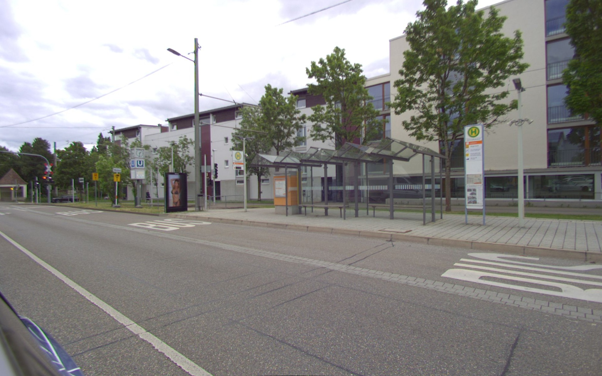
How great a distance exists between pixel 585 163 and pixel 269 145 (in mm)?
23505

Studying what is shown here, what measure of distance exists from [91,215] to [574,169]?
98.1ft

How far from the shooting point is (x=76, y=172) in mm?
52527

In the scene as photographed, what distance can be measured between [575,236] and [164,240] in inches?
430

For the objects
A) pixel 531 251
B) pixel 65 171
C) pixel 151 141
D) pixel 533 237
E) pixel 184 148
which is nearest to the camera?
pixel 531 251

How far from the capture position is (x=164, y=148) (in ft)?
122

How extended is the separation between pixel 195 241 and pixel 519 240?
28.4 feet

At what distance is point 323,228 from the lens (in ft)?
33.4

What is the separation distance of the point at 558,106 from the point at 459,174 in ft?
26.7

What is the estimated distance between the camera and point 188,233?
11.4m

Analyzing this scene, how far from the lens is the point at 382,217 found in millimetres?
12429

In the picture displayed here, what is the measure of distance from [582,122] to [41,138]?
81463 mm

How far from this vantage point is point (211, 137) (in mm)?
38678

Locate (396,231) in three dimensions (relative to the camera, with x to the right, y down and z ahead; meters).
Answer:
(2.85, 1.23, 8.95)

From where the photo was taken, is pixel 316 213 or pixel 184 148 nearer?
pixel 316 213

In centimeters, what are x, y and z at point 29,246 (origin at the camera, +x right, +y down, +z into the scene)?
(-743, 160, 870)

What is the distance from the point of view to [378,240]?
8604mm

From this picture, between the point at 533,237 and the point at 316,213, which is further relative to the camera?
the point at 316,213

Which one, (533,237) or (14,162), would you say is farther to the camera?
(14,162)

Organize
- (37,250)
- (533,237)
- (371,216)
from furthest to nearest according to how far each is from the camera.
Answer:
(371,216) → (37,250) → (533,237)

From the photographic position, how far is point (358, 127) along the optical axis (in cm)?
2348

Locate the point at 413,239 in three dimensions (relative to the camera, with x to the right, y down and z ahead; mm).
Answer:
(3075, 1342, 8215)

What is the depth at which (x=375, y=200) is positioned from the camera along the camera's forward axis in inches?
1166
